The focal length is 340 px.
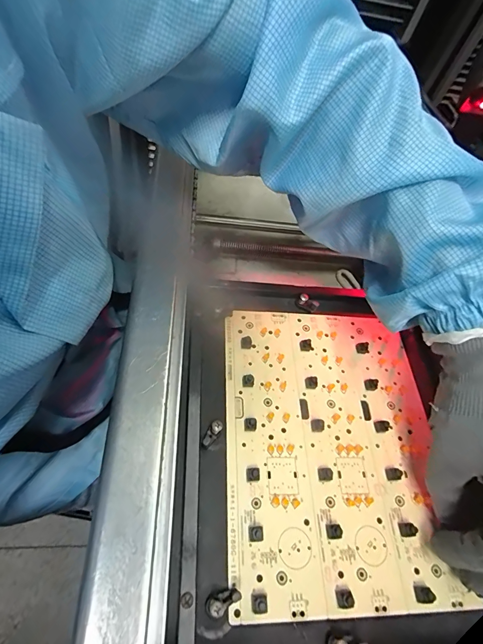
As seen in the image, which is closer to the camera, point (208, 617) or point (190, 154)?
point (208, 617)

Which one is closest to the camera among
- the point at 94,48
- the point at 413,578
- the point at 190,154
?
the point at 94,48

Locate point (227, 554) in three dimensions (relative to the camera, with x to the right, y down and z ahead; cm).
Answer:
(-0.9, 14.8, 22.0)

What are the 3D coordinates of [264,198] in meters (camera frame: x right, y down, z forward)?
(0.038, -0.210, 0.571)

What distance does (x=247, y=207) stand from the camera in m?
0.55

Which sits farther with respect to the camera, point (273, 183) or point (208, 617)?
point (273, 183)

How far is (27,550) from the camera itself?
0.74m

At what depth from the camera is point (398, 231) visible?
217 millimetres

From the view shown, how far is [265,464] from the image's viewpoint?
252mm

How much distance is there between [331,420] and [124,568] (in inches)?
6.77

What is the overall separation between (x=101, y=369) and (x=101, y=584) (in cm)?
22.8

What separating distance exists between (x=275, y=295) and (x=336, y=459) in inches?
6.05

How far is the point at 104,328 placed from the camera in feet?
1.28

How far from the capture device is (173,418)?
252 millimetres

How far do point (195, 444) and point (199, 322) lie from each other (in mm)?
103

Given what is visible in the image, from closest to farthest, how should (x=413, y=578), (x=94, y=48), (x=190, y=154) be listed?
(x=94, y=48) < (x=413, y=578) < (x=190, y=154)

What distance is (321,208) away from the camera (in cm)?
23.9

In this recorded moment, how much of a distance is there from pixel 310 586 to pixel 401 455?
0.380 ft

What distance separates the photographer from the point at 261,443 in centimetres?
25.9

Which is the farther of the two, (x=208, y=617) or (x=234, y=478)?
(x=234, y=478)

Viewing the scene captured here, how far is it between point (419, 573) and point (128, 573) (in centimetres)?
18.8

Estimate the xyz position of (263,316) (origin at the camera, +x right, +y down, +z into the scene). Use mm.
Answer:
(20, -5, 317)

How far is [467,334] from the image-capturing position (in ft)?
0.68
